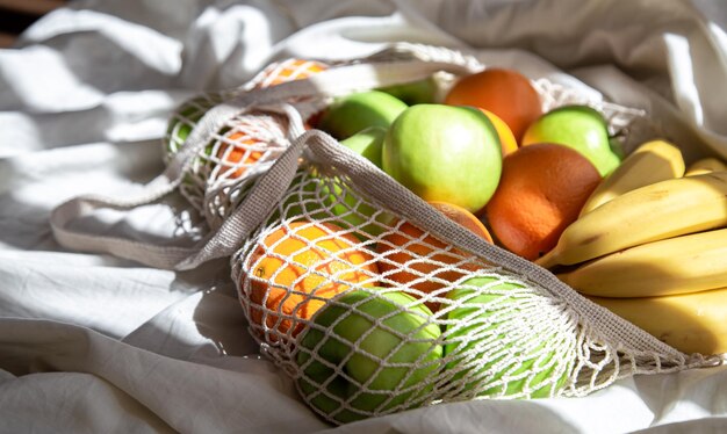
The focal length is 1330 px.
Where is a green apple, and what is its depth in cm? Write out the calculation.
Position in the image: (372, 356)
Opposite edges: (299, 387), (436, 324)
Apparent span = √((436 − 299)² + (387 − 324)²) = 151 px
True span ≈ 7.7 cm
Depth = focal length × true span / apparent span = 1330 × 7.7 / 151 = 67.8 cm
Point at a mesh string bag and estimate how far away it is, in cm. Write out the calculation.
Position in the image: (379, 262)
Opposite edges: (170, 160), (708, 364)
Apparent span = √((708 − 170)² + (364 − 160)²) = 575 px
True span ≈ 31.2 cm
Depth = focal length × true span / apparent span = 1330 × 31.2 / 575 = 72.2 cm
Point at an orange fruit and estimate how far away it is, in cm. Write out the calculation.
Position in the image: (303, 273)
Opposite edges: (249, 309), (357, 238)
Apparent span = √((357 − 249)² + (309 − 238)²) = 129 px
True span ≈ 7.0 cm
Depth = focal length × true span / apparent span = 1330 × 7.0 / 129 = 72.2 cm
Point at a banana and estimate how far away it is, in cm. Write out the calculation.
Position in the image: (639, 172)
Opposite edges: (581, 209), (678, 150)
Apparent span = √((678 − 581)² + (209 − 150)²) = 114 px
True span ≈ 7.0 cm
Depth = focal length × true span / apparent span = 1330 × 7.0 / 114 = 81.7 cm
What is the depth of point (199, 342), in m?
0.758
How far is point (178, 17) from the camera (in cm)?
110.1
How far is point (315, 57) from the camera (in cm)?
98.6
